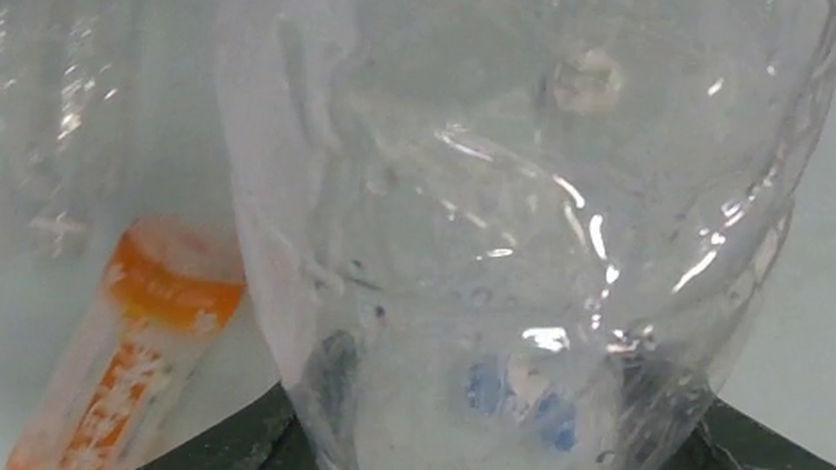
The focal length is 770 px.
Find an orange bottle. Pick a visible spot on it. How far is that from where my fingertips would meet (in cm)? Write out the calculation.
Where the fingertips would meet: at (496, 351), depth ≈ 14.9 cm
Orange bottle: at (160, 312), depth ≈ 37.4 cm
Ahead = object depth − fingertip depth = 37.4 − 14.9 = 22.5 cm
Right of the fingertips ≈ -16.8 cm
Down from the fingertips ≈ 0.8 cm
Total distance = √(ahead² + right² + down²) = √(22.5² + (-16.8)² + 0.8²) = 28.1 cm
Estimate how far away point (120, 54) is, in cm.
45.4
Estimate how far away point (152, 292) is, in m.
0.370
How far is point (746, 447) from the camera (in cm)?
9.4
